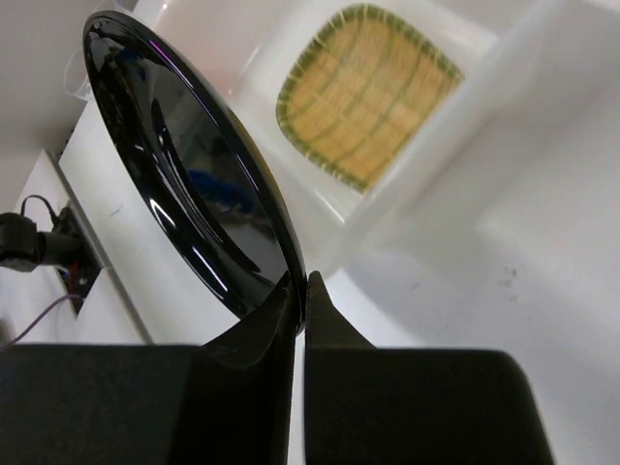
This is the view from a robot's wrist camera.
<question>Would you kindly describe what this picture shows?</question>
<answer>A black gripper holds a shiny, dark, round dish-like object above a white surface, near a white container with a yellowish item edged in green inside it.</answer>
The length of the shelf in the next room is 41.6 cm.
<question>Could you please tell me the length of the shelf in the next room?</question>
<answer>41.6 cm</answer>
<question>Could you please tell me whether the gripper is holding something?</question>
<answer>Yes, it is.</answer>
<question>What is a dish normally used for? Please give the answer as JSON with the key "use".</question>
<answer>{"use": "holding or serving food"}</answer>
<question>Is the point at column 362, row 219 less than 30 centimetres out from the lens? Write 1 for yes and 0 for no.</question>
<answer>0</answer>
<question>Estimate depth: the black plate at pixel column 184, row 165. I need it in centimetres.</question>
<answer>approx. 19.0 centimetres</answer>
